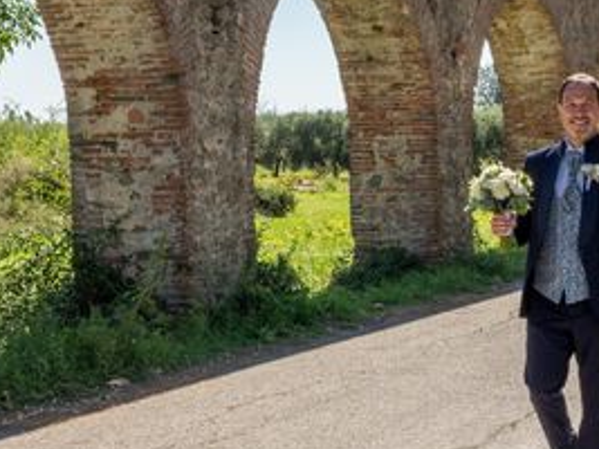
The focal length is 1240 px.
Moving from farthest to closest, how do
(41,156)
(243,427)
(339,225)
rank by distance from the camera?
(41,156) → (339,225) → (243,427)

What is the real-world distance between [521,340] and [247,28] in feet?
11.6

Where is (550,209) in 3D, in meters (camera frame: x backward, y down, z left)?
(-5.03, -0.06, -1.02)

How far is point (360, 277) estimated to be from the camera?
525 inches

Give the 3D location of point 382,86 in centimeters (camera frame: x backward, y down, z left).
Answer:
(-1388, -155, -94)

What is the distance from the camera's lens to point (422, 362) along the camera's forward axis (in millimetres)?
8532

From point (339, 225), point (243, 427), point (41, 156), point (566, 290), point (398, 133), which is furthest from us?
point (41, 156)

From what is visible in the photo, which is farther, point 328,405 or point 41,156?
point 41,156

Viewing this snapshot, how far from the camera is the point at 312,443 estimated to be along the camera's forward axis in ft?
20.5

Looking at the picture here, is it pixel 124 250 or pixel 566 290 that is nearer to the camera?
pixel 566 290

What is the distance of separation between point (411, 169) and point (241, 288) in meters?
4.12

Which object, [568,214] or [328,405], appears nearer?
[568,214]

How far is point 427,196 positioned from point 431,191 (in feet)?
0.23

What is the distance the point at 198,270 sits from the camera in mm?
9981

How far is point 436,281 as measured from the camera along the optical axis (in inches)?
500

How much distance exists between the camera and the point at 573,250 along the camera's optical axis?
16.1 feet

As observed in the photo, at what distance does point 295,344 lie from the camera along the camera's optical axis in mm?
9620

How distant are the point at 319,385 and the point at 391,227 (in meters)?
6.36

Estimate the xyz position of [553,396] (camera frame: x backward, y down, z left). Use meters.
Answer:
(-4.98, 0.68, -1.01)

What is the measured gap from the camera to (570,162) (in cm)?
506

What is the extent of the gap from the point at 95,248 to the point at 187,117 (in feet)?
4.26

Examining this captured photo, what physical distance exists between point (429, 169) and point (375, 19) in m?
1.80

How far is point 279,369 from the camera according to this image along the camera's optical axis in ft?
27.9
